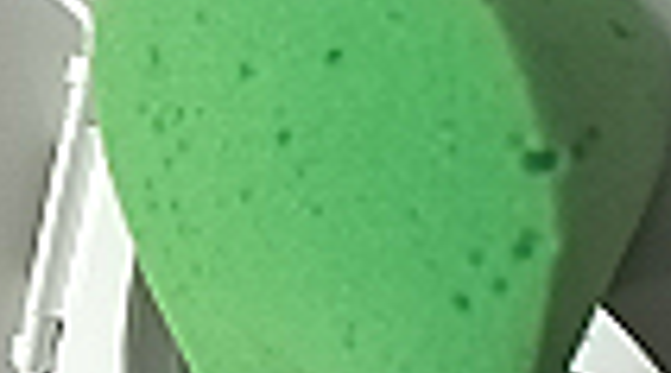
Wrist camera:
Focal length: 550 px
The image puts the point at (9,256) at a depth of 360 millimetres.
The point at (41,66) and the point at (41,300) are 143 millimetres apart.
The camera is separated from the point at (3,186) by 355 millimetres.
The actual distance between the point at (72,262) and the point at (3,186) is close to 64 millimetres.
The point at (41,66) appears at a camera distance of 345 millimetres.
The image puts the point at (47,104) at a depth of 349 millimetres.
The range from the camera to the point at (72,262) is 352 millimetres.
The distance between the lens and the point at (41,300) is 355 millimetres.
